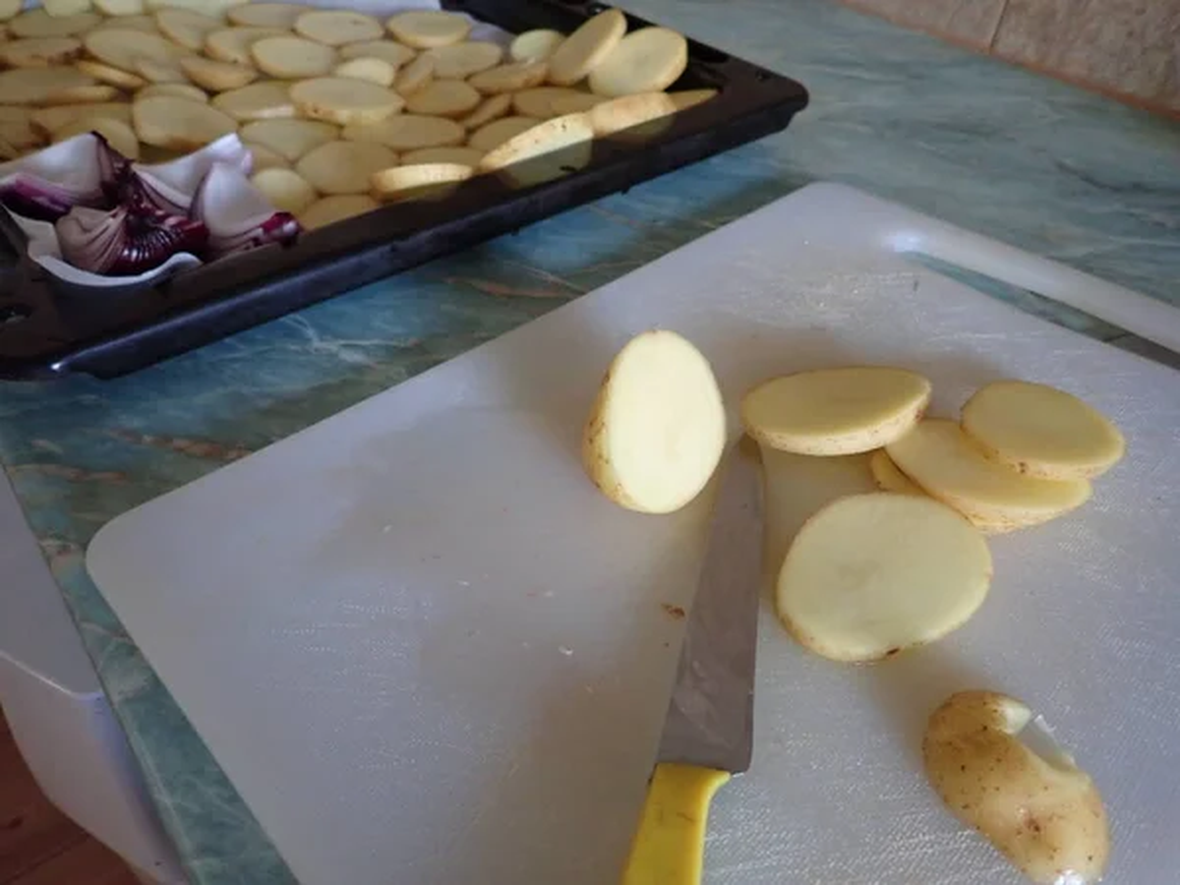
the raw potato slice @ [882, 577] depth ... 490 mm
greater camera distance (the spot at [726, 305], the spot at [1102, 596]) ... the spot at [726, 305]
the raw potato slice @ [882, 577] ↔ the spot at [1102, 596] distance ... 74 mm
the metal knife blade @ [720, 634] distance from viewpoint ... 482 mm
